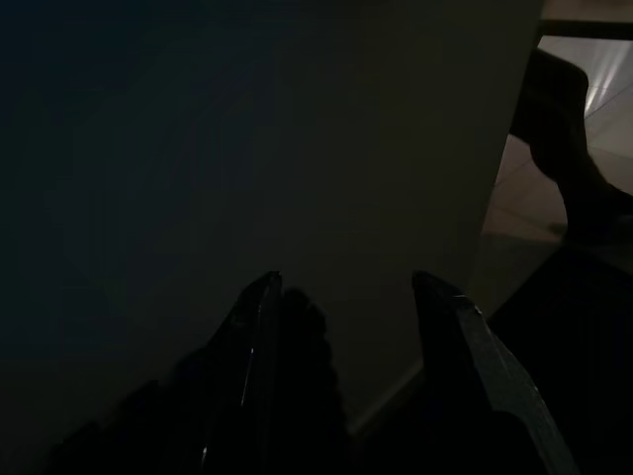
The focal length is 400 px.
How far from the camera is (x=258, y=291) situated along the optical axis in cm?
9.4

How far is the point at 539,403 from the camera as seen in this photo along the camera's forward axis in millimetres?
66

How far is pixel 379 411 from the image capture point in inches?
30.80

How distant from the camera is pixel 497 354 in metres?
0.074

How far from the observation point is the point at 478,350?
73 millimetres

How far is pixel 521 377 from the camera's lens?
7.0 cm

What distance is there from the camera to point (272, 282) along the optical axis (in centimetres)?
9.9

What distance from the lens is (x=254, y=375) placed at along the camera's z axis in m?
0.074

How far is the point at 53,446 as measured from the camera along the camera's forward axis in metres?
0.321
